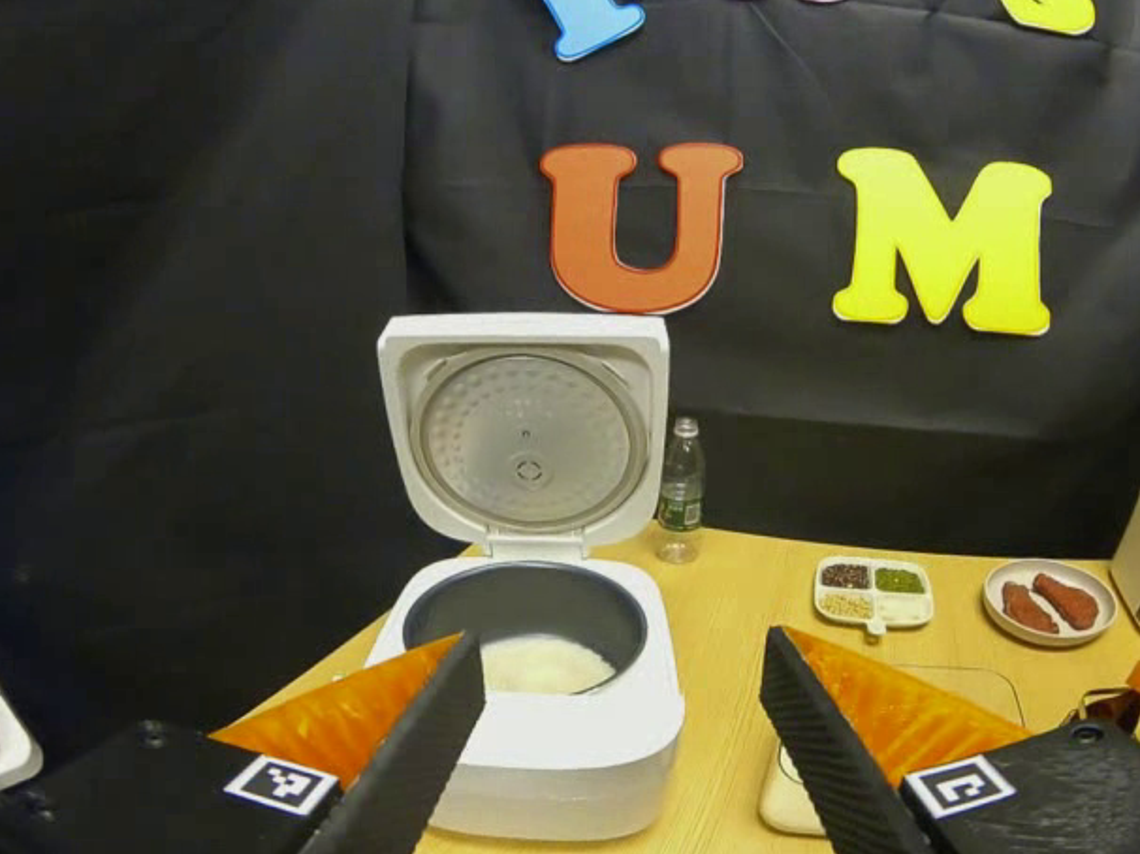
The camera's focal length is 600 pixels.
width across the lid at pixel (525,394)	22 centimetres
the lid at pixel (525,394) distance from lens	45 centimetres
